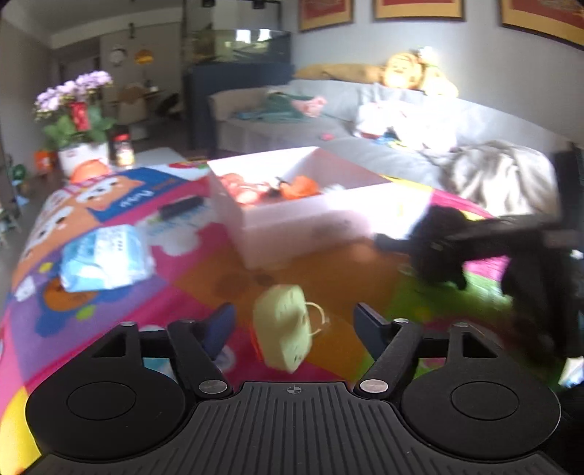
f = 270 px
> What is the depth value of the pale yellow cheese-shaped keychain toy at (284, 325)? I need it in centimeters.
Its depth is about 12.9 cm.
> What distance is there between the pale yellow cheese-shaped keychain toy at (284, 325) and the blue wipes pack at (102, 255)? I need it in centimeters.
Best guess: 21.3 cm.
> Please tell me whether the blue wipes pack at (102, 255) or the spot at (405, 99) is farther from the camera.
It would be the spot at (405, 99).
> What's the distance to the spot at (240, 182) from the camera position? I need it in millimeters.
It's 359 mm away.
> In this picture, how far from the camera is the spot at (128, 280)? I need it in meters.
About 0.242 m.
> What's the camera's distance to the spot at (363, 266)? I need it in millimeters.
Around 285 mm.
